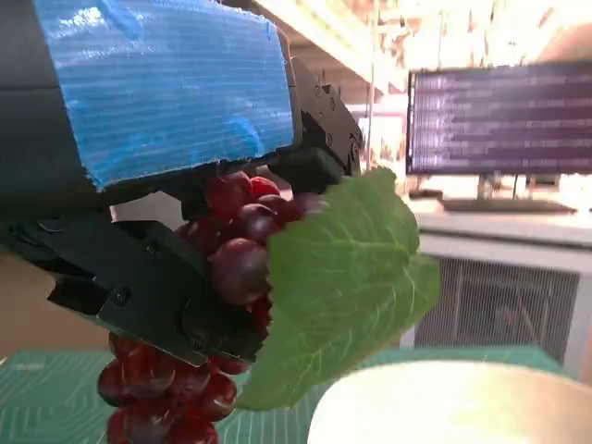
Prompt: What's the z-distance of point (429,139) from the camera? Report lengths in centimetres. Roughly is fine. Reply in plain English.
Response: Relative to the camera, point (429,139) sits at a depth of 135cm.

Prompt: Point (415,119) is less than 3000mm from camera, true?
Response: Yes.

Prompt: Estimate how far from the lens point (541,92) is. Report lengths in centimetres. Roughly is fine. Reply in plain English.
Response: The distance from the camera to point (541,92) is 119cm.

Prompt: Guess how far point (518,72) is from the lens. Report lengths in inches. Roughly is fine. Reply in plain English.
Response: From the viewpoint of this photo, point (518,72) is 47in away.

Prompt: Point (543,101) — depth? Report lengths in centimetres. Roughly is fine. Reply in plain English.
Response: In this image, the depth of point (543,101) is roughly 119cm.

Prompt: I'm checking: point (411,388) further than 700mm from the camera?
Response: No.

